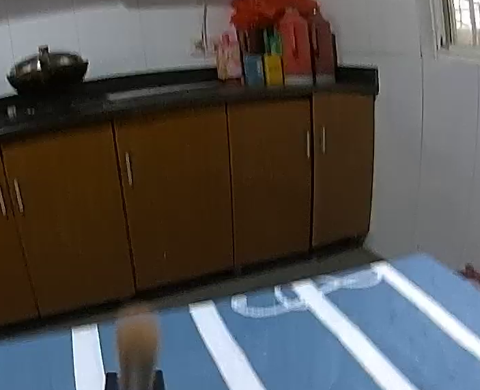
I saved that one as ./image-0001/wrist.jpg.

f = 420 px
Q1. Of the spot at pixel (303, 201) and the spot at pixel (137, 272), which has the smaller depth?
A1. The spot at pixel (137, 272).

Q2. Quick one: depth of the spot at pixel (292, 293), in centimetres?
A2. 49 centimeters.

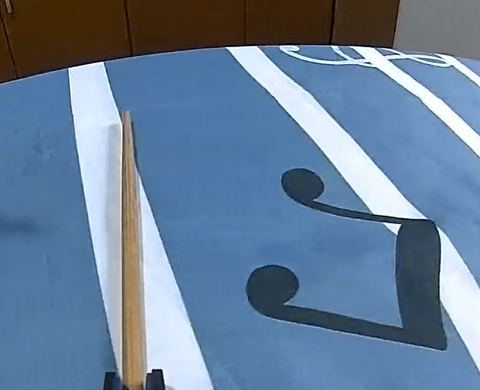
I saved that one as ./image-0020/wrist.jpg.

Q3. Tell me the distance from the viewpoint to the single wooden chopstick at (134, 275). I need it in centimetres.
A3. 15 centimeters.

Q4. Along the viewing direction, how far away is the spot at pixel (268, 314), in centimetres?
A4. 15 centimeters.

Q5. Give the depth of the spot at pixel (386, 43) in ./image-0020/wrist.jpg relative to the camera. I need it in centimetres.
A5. 174 centimeters.

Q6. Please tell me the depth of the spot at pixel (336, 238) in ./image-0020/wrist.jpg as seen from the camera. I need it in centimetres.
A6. 18 centimeters.

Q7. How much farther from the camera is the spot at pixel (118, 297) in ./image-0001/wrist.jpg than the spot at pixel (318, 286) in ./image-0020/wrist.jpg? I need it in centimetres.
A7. 135 centimeters.

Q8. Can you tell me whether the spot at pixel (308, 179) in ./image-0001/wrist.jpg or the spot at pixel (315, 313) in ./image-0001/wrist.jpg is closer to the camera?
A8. The spot at pixel (315, 313) in ./image-0001/wrist.jpg.

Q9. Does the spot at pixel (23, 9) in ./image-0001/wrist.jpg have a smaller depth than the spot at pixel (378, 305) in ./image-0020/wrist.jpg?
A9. No.

